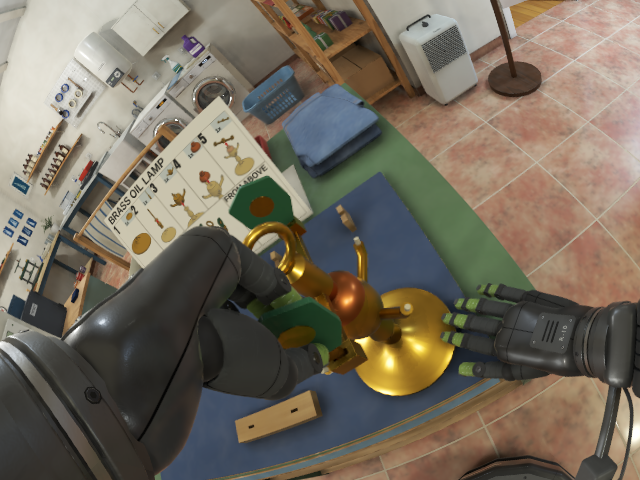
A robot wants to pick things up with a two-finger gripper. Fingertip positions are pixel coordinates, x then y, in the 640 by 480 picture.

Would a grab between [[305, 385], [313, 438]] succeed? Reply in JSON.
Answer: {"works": false, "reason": "off_balance"}

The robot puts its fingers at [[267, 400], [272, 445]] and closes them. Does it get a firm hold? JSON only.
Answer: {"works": true}

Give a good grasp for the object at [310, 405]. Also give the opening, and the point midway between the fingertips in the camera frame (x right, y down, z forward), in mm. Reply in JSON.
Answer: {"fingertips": [[273, 401], [281, 438]], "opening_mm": 63, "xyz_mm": [-66, 278, 439]}

